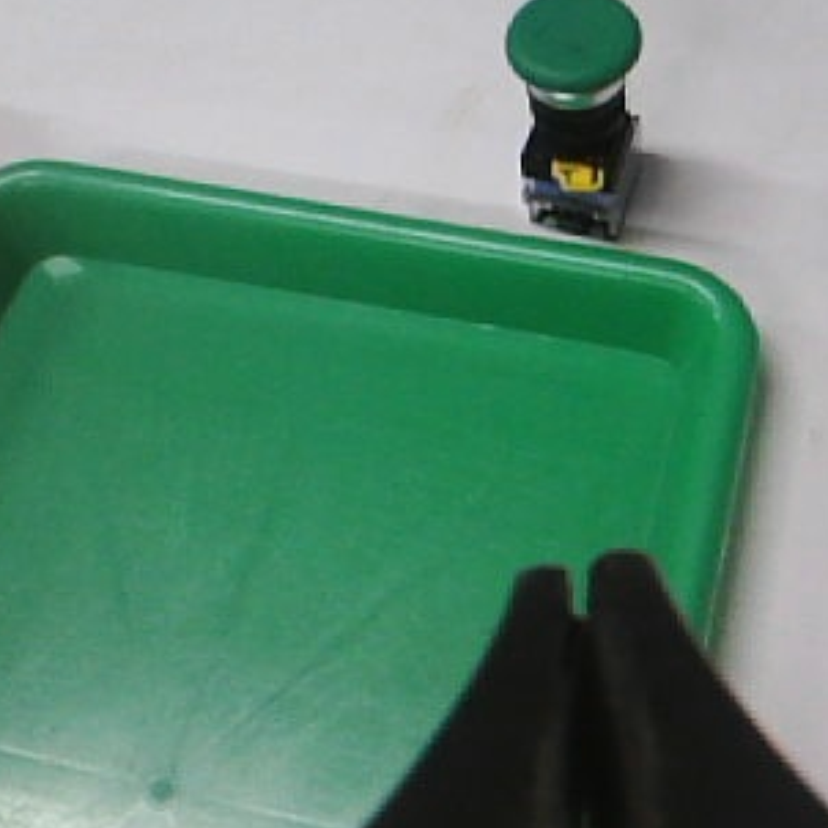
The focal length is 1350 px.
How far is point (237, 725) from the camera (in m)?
0.350
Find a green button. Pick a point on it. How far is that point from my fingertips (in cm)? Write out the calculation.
Where the fingertips would meet: at (607, 667), depth ≈ 11.7 cm
Green button: at (577, 34), depth ≈ 37.3 cm
Forward = object depth − fingertip depth = 37.3 − 11.7 = 25.6 cm
Right of the fingertips ≈ -0.2 cm
Down from the fingertips ≈ -10.5 cm
Distance = √(forward² + right² + down²) = √(25.6² + (-0.2)² + (-10.5)²) = 27.7 cm
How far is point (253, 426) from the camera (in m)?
0.397
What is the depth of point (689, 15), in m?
0.479
